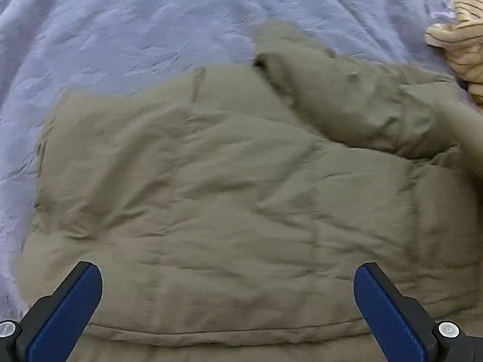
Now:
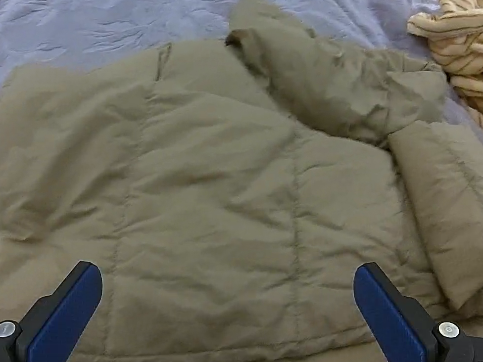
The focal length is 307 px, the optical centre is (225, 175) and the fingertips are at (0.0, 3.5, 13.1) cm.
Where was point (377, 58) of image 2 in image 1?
[392, 73]
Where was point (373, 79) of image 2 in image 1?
[387, 93]
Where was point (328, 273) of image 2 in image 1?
[342, 267]
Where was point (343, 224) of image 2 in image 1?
[356, 225]
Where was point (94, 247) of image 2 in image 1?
[142, 242]
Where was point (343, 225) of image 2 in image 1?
[356, 226]
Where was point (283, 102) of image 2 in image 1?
[306, 117]
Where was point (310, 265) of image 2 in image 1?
[326, 260]
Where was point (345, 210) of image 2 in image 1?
[358, 213]
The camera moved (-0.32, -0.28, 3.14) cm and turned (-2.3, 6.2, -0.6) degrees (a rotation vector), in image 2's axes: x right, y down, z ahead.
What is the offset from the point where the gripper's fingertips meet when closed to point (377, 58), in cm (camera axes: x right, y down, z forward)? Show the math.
In image 1: (392, 73)
Lens distortion: too large to triangulate
Depth by eye ≈ 26.7 cm
Right of the camera ≈ 15.4 cm
Down from the camera ≈ -11.8 cm
From the fingertips = (right, down, depth) - fingertips = (15.4, -11.8, 26.7) - (0.0, 3.5, 13.1) = (15.4, -15.3, 13.6) cm
Is that point where the fingertips would close? no
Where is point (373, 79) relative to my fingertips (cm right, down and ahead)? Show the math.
In image 1: (387, 93)
Lens distortion: too large to triangulate
Depth by eye ≈ 24.3 cm
Right of the camera ≈ 13.3 cm
Down from the camera ≈ -8.6 cm
From the fingertips = (right, down, depth) - fingertips = (13.3, -8.6, 24.3) - (0.0, 3.5, 13.1) = (13.3, -12.1, 11.2) cm
Is that point where the fingertips would close? no
